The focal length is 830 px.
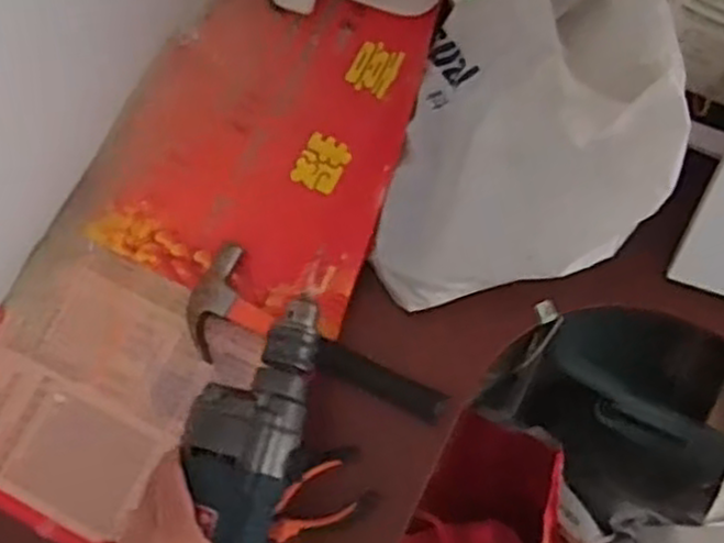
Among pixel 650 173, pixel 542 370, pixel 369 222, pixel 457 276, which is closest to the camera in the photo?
pixel 650 173

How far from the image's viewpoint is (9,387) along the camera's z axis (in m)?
0.752

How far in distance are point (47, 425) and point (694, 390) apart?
2.598 feet

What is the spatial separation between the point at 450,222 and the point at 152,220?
28.6cm

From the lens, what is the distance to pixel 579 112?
53.9 cm

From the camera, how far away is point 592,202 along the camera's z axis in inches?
22.80

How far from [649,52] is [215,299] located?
0.415m

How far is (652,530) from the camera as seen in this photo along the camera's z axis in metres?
1.338

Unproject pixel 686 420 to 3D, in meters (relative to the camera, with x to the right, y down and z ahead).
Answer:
(0.455, 0.210, 1.122)

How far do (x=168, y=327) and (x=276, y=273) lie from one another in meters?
0.106

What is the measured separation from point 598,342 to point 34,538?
0.786 metres

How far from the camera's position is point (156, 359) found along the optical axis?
2.460ft

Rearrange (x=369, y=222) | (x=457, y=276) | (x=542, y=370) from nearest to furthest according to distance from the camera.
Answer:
(x=457, y=276)
(x=369, y=222)
(x=542, y=370)

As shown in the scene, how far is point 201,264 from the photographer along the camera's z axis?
30.35 inches

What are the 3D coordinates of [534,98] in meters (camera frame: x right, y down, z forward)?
(0.122, -0.123, 0.577)

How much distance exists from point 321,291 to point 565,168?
0.822 feet

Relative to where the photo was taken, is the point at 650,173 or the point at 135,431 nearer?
the point at 650,173

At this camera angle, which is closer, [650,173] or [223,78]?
[650,173]

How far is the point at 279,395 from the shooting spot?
2.115 feet

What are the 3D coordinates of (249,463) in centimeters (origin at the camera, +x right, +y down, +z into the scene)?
(-8.2, 14.2, 61.9)

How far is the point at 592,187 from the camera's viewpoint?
57.0 centimetres

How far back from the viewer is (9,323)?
0.764 metres

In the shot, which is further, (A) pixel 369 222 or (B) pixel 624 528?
(B) pixel 624 528
